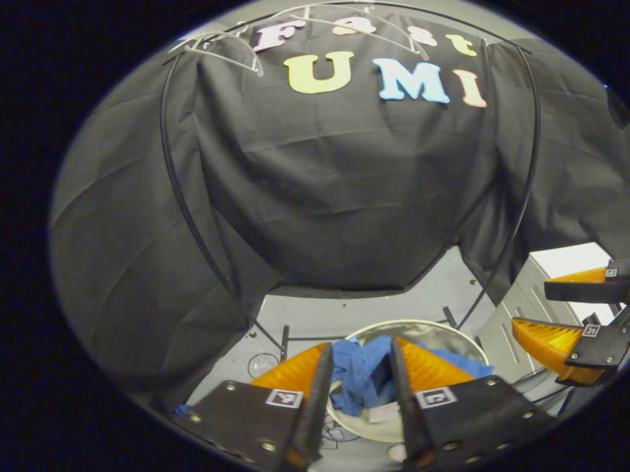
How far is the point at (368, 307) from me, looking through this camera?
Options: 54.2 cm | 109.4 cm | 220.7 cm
109.4 cm
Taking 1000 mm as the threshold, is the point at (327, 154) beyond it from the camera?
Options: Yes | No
No
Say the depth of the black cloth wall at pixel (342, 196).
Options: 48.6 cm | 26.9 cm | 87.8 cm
87.8 cm
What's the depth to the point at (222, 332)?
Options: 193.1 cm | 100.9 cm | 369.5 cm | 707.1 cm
100.9 cm
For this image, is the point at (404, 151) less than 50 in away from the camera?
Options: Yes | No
Yes
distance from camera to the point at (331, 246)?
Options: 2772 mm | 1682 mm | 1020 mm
1020 mm
